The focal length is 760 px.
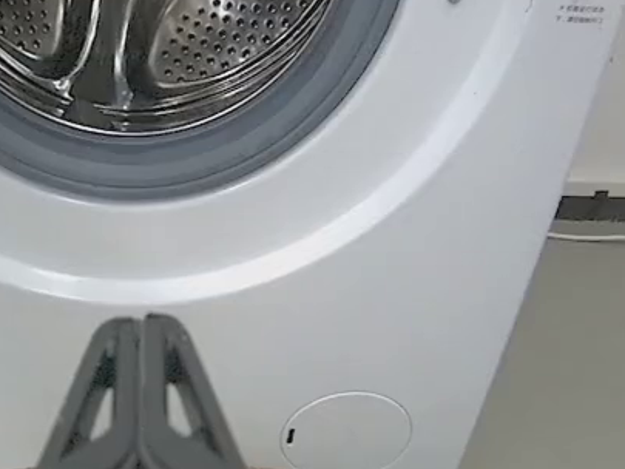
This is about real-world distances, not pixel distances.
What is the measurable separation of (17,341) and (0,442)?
118mm

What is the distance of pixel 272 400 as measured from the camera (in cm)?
63.0

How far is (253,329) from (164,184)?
13.7 centimetres

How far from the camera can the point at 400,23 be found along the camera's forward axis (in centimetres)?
50.7

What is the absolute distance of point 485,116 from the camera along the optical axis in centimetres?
52.6

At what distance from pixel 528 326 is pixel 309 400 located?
0.455 m

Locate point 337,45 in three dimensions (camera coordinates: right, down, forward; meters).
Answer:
(0.012, -0.120, 0.506)

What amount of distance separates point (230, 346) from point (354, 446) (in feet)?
0.536

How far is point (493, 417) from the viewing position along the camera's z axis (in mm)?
857

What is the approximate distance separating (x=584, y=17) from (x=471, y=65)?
0.224 feet

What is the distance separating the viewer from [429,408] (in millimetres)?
662

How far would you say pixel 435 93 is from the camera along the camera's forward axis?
0.532 metres

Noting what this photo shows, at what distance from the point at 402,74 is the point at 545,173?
4.79 inches

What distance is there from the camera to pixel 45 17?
78.8 cm

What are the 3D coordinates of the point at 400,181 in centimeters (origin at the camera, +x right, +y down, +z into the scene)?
(5.7, -3.6, 55.2)

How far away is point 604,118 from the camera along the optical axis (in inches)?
46.27

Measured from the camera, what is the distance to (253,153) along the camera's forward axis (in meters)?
0.533

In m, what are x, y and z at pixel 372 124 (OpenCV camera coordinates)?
(0.037, -0.073, 0.536)
